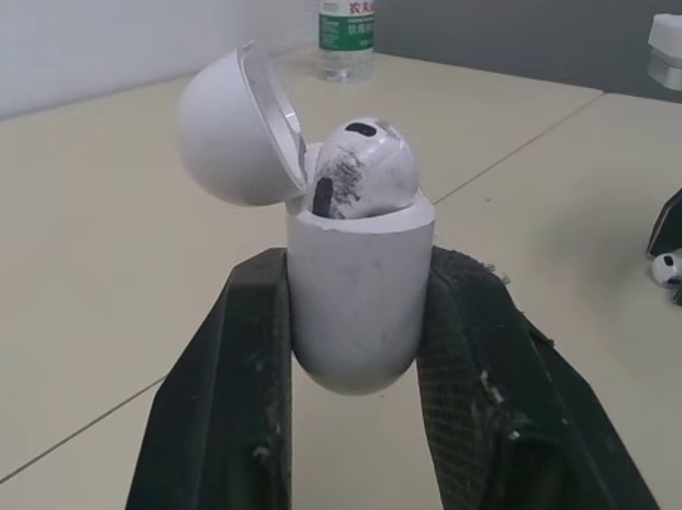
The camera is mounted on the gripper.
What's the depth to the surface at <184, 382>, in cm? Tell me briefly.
Looks like 6.5 centimeters.
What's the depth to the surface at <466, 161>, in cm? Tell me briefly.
Looks like 45.4 centimeters.
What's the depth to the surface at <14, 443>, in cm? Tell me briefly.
Looks like 21.2 centimeters.
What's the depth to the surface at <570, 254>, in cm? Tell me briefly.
Looks like 33.5 centimeters.
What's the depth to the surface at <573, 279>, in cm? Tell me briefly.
Looks like 31.3 centimeters.
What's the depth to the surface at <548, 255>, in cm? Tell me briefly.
Looks like 33.3 centimeters.
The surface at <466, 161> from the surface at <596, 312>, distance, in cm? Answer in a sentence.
That's roughly 19.3 centimeters.
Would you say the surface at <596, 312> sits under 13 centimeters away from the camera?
no
